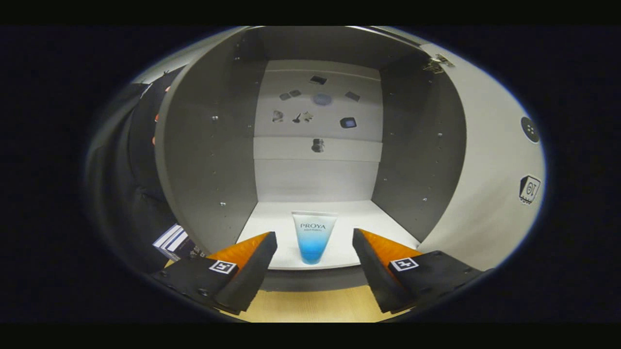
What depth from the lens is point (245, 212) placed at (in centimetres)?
35.9

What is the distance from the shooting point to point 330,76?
0.396m

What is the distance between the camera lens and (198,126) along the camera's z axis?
15.6 cm

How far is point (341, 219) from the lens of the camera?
403 millimetres

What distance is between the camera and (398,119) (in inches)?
14.18

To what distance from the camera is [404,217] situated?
1.133 feet

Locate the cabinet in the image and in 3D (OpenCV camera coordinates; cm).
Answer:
[213,160], at (-15.7, -3.7, 21.1)

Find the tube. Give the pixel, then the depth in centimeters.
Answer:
(313, 237), 19.8 centimeters

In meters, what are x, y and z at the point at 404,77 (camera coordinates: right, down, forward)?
(0.237, -0.312, 0.280)

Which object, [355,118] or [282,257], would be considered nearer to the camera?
[282,257]

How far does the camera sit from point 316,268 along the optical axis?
0.772 ft

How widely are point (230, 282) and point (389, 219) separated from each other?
430 millimetres

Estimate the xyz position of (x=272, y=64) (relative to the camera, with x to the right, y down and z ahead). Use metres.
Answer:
(-0.135, -0.428, 0.360)

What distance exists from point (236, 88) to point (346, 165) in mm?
390

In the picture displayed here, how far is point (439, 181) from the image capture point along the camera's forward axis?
0.235 m

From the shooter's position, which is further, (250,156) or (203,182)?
(250,156)

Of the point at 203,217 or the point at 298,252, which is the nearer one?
the point at 203,217

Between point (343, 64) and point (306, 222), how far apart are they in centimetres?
54.7

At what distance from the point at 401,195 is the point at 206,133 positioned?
43.9 cm
